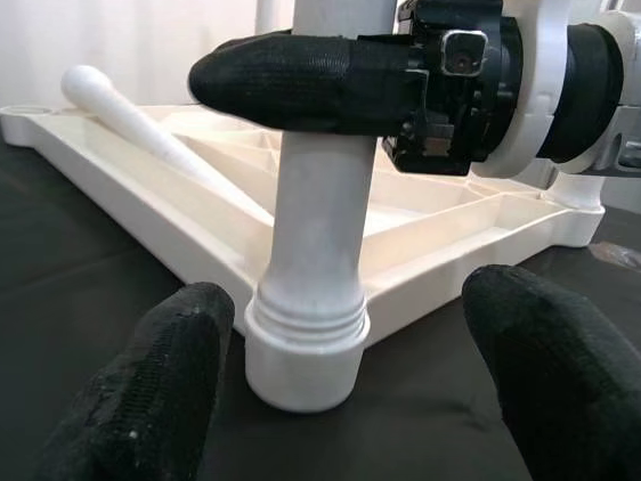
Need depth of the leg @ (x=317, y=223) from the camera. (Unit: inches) 6.9 inches.
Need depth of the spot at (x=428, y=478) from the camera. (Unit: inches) 7.5 inches.
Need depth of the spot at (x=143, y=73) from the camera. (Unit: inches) 30.4 inches.
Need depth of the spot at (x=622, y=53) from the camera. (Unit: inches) 6.0 inches.
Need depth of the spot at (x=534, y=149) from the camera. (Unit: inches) 6.0 inches.
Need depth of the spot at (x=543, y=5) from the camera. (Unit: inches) 5.6 inches.
